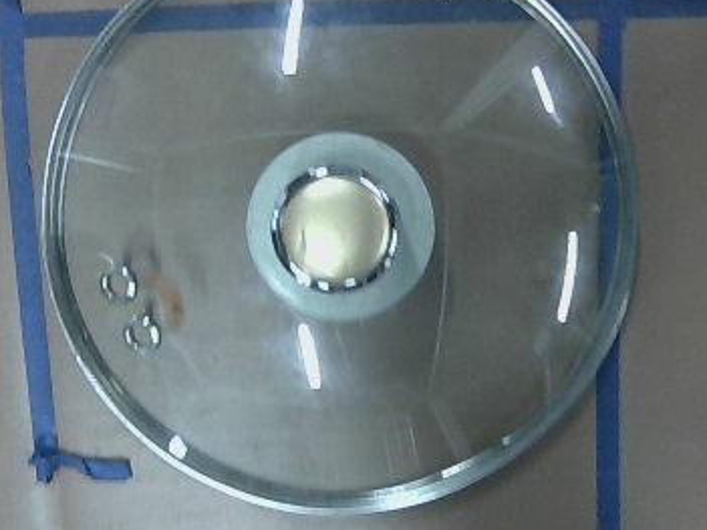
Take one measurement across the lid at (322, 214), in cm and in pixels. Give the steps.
Real size ≈ 24.1 cm
Edge pixels: (45, 214), (635, 214)
Size in the image = 635 − 45 = 590 px
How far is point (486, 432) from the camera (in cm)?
39.6
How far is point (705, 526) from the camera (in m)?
0.403
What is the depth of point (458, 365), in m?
0.392
